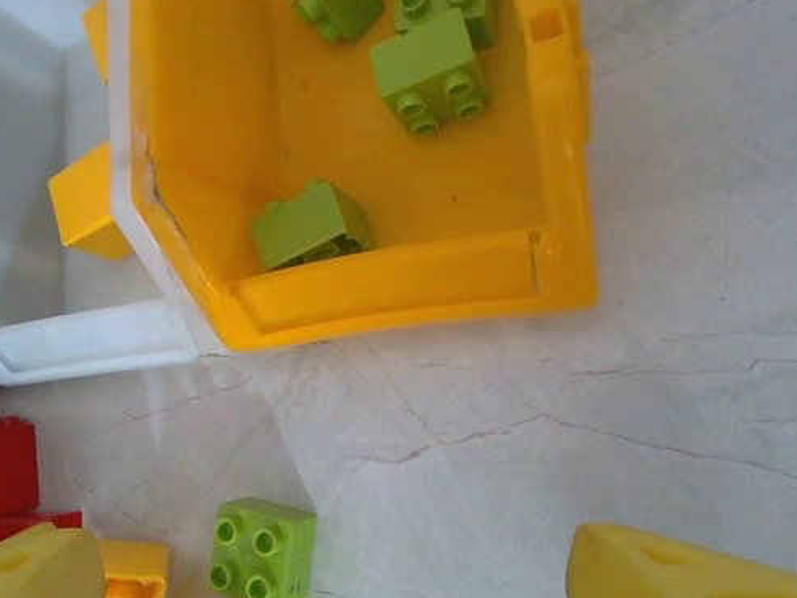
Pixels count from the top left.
**Sweeping sideways from the photo's centre, which direction gets you to the green brick at (262,551) before you hit the edge, left or right?**
left

**Does the part of the orange-yellow bin at (253,109) fall inside the right half of the frame?**
no

**Relative to the green brick at (262,551), is steering to the right a move away from or toward it?**
away from

